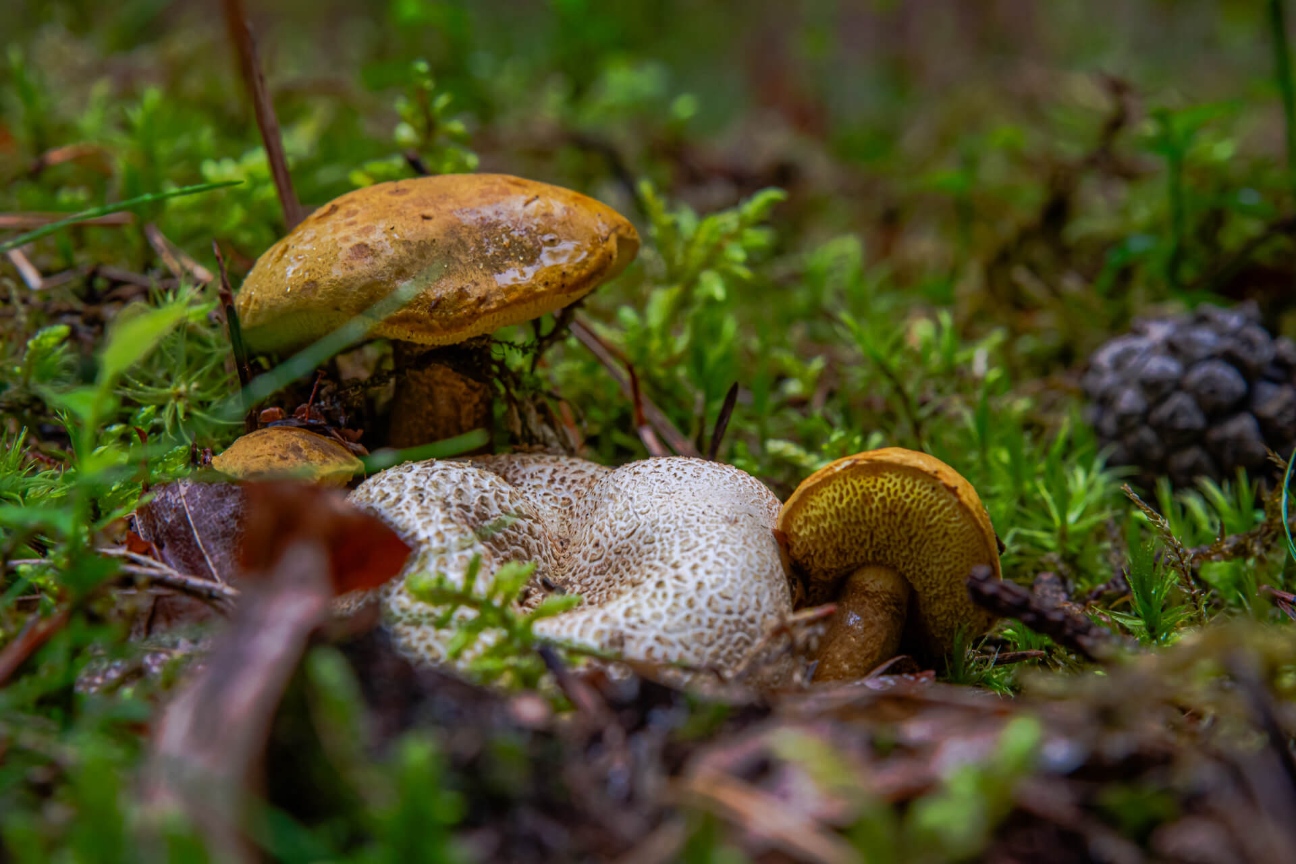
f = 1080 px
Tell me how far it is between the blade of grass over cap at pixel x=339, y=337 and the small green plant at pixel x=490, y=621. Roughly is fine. 5 cm
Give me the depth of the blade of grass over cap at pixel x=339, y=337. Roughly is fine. 14 cm
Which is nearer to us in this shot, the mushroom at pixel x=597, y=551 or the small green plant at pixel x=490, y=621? The small green plant
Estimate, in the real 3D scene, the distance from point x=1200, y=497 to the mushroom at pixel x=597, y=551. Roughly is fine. 13 cm
